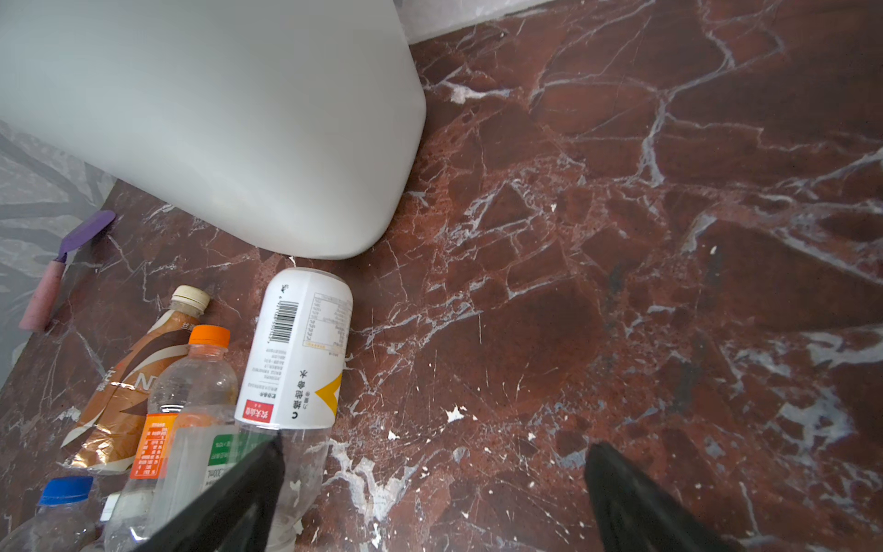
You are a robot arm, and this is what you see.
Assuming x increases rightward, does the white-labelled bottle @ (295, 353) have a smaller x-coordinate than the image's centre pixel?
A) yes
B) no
A
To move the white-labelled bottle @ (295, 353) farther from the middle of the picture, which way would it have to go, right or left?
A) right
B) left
B
